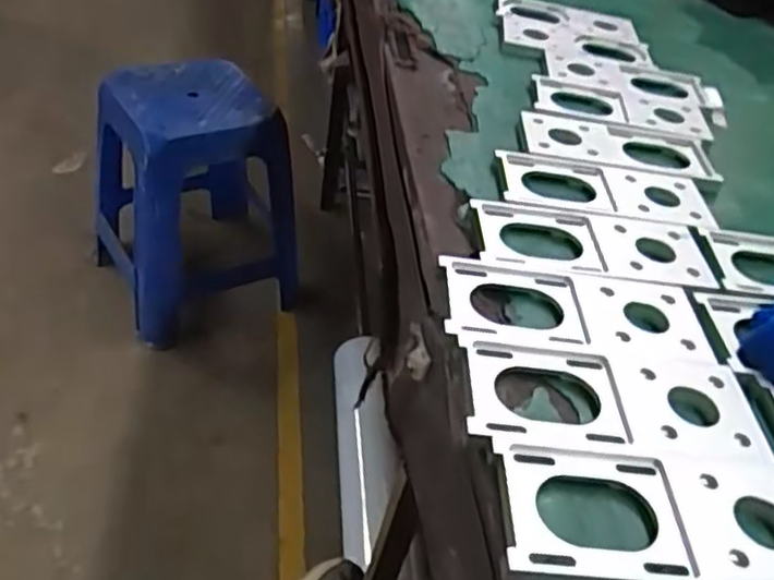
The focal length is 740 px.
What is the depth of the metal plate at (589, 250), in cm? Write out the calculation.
Endpoints: (479, 229), (704, 258)
True span ~ 19.2 cm
Span in the image = sqrt((704 - 479)**2 + (258 - 229)**2) = 227 px
Distance from the camera = focal length * true span / span in the image = 740 * 19.2 / 227 = 62.6 cm
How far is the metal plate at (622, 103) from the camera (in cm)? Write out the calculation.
Endpoints: (536, 92), (707, 124)
True span ~ 19.5 cm
Span in the image = sqrt((707 - 536)**2 + (124 - 92)**2) = 174 px
Distance from the camera = focal length * true span / span in the image = 740 * 19.5 / 174 = 82.9 cm
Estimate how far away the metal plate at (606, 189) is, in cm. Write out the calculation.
Endpoints: (501, 175), (707, 203)
True span ~ 19.4 cm
Span in the image = sqrt((707 - 501)**2 + (203 - 175)**2) = 208 px
Distance from the camera = focal length * true span / span in the image = 740 * 19.4 / 208 = 69.0 cm
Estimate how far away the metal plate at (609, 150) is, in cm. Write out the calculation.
Endpoints: (523, 130), (709, 161)
True span ~ 19.4 cm
Span in the image = sqrt((709 - 523)**2 + (161 - 130)**2) = 189 px
Distance from the camera = focal length * true span / span in the image = 740 * 19.4 / 189 = 76.0 cm
